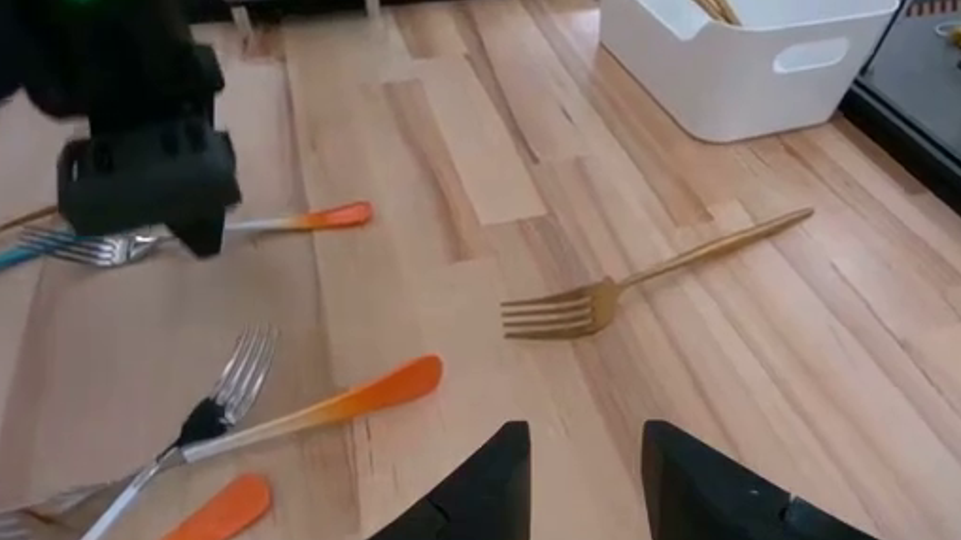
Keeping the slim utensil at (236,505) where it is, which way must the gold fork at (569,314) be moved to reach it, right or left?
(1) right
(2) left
(2)
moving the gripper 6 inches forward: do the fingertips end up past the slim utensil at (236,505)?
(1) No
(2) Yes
(2)
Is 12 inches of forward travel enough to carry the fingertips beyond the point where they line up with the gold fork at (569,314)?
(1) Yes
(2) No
(1)
